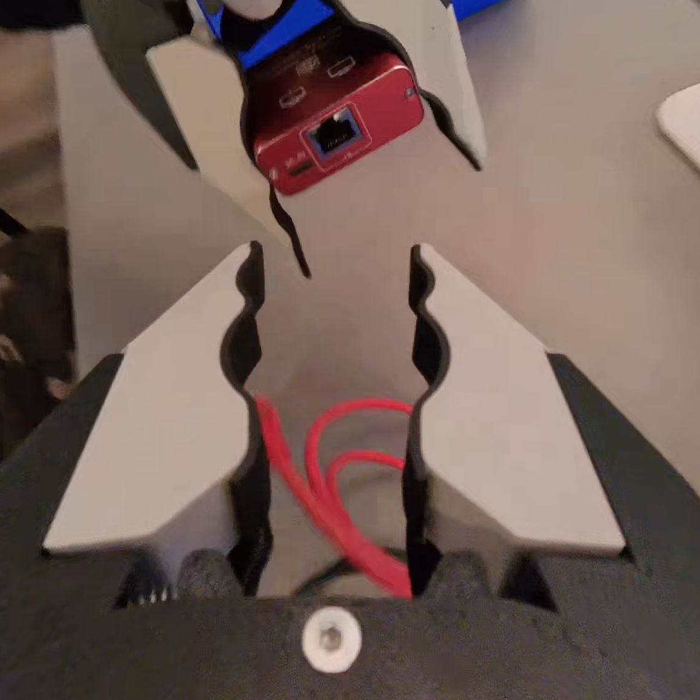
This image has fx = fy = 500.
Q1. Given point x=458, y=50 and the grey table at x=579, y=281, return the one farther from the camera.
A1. the grey table at x=579, y=281

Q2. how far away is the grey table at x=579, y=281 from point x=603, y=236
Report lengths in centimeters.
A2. roughly 4.0 centimeters

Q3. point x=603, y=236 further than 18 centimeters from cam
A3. yep

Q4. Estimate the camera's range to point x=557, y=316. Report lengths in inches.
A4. roughly 12.6 inches

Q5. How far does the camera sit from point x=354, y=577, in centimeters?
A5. roughly 29.2 centimeters

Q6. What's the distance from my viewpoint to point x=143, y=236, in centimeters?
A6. roughly 40.6 centimeters

